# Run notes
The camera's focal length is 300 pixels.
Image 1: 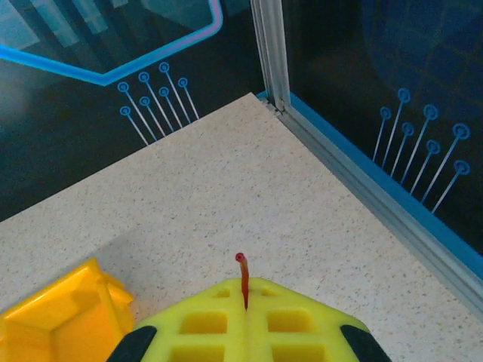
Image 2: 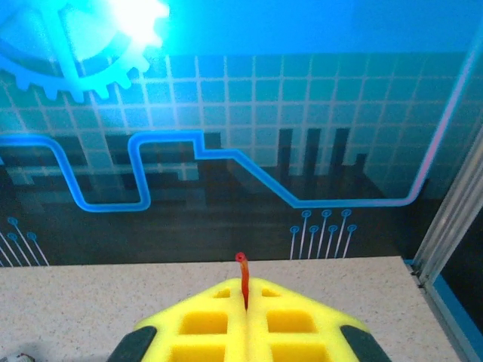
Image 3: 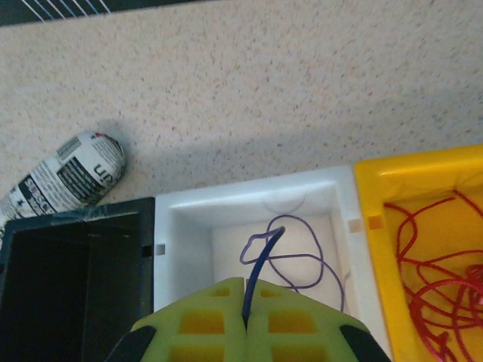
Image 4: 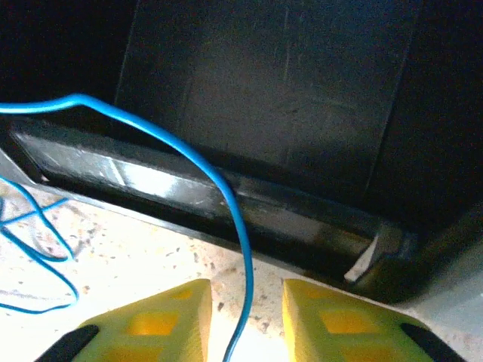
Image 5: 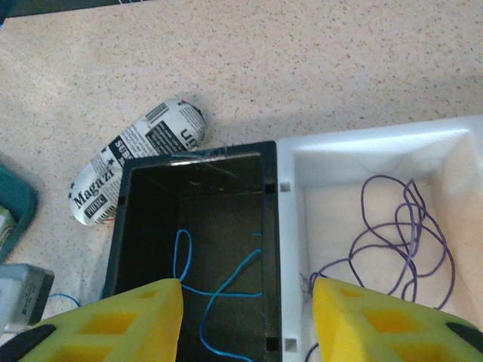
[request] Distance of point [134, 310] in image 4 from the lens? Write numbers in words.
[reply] Seven centimetres.
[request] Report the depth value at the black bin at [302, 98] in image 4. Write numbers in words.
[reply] Ten centimetres.
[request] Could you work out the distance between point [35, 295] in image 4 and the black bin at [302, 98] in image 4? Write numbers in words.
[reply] Fourteen centimetres.
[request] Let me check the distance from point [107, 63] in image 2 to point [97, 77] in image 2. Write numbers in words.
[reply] Three centimetres.
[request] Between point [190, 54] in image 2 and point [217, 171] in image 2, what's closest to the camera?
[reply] Point [190, 54] in image 2.
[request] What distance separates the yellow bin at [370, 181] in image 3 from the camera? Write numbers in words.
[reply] Sixteen centimetres.
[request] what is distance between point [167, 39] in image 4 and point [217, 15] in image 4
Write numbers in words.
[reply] Two centimetres.
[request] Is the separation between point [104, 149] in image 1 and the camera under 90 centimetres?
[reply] Yes.
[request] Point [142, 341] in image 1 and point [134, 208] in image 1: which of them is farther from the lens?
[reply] Point [134, 208] in image 1.
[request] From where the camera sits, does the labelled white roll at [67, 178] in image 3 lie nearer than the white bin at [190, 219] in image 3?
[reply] No.
